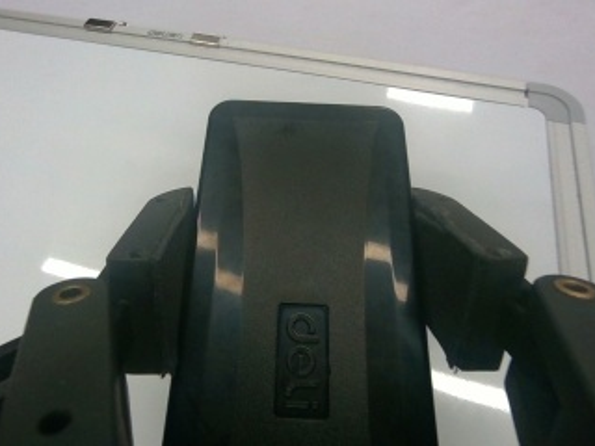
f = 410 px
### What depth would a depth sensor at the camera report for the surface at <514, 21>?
0.263 m.

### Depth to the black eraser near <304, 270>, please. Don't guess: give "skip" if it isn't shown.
0.083 m.

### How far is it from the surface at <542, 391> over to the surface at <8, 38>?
0.315 m.

